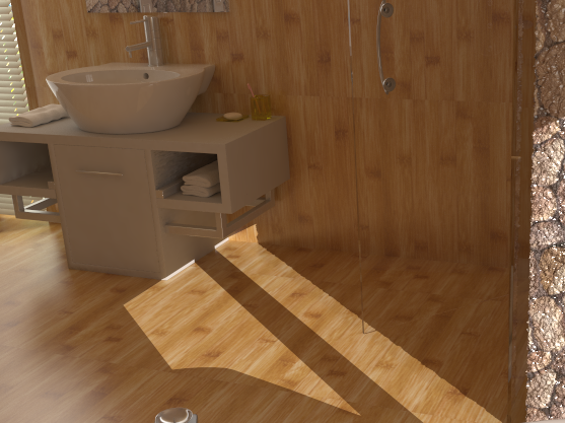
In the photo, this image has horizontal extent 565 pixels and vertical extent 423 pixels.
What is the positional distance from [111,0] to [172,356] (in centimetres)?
171

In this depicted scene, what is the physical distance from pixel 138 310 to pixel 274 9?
129cm

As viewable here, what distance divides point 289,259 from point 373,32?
51.7 inches

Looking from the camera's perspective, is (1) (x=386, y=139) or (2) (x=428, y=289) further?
(2) (x=428, y=289)

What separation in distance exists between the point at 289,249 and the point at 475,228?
1.06 meters

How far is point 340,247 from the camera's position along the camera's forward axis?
3.80 metres

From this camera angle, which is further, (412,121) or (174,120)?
(174,120)

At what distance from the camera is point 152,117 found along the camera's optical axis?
139 inches

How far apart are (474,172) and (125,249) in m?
1.47

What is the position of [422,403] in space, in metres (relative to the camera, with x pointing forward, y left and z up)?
(2.54, -0.40, -0.55)

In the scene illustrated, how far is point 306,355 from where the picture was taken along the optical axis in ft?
9.50

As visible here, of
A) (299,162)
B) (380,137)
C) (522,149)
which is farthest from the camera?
(299,162)

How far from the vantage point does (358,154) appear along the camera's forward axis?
2778 millimetres

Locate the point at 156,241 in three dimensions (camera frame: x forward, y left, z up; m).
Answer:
(3.59, 0.49, -0.12)

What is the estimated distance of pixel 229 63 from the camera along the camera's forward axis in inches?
149

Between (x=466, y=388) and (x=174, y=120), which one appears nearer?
(x=466, y=388)

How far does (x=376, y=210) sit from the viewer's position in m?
2.86

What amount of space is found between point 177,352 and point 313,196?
106 cm

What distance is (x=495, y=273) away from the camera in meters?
3.12

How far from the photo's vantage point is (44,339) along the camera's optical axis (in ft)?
10.4

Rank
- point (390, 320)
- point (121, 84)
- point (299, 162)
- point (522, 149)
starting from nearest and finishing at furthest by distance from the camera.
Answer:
point (522, 149) → point (390, 320) → point (121, 84) → point (299, 162)

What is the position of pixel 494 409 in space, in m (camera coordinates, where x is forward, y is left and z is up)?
(2.48, -0.60, -0.56)

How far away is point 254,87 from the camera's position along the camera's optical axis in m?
3.76
